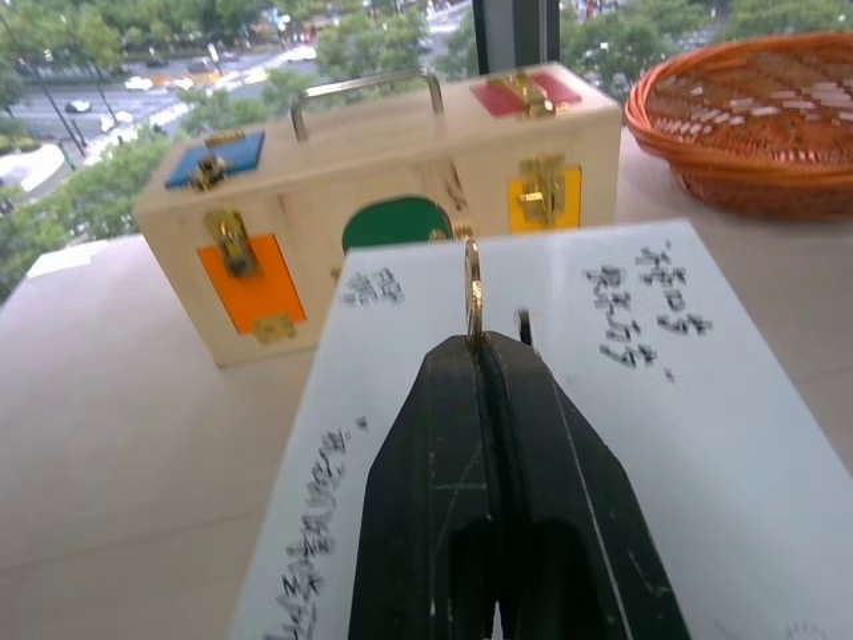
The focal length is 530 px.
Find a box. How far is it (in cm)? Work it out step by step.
Position in the image: (501, 154)
Endpoints: (169, 276), (604, 96)
Span in pixels = √((604 − 169)² + (276 − 96)²) = 471 px
Real span ≈ 28.0 cm
Depth = focal length × real span / span in pixels = 530 × 28.0 / 471 = 31.5 cm
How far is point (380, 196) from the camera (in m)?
0.301
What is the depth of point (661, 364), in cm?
12.3
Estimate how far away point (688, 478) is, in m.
0.100
